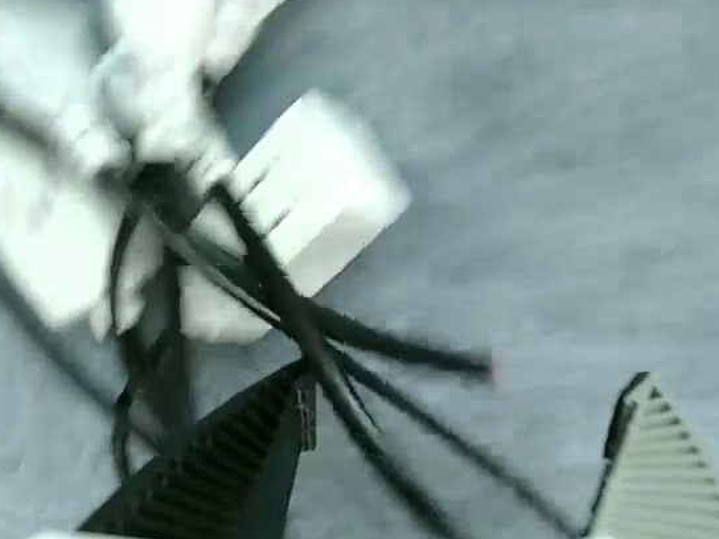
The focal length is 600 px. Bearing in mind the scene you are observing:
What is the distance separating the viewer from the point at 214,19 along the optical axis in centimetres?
12.8

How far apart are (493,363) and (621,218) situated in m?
0.05

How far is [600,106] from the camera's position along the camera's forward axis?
13.0 cm

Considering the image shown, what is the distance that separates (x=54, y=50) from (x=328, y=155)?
67 mm

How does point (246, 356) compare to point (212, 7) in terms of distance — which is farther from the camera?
point (246, 356)

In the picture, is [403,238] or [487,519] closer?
[403,238]

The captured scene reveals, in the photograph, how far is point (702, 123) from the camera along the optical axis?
0.13m

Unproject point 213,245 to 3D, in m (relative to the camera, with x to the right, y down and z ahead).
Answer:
(-0.034, -0.006, 0.137)

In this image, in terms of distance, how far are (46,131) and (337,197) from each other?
6.7 cm

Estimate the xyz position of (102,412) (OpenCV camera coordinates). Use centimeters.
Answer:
(-7.4, 4.1, 17.0)

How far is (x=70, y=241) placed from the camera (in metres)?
0.14

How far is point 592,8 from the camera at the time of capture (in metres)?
0.12

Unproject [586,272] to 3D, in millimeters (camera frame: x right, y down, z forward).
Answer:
(53, 1, 143)

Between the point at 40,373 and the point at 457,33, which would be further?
the point at 40,373

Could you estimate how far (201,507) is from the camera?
0.284ft

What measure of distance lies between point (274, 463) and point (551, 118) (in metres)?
0.09

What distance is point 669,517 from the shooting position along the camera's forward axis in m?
0.08

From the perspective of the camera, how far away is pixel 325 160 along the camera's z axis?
4.90 inches

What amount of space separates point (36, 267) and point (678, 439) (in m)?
0.14

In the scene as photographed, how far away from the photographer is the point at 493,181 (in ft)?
0.45
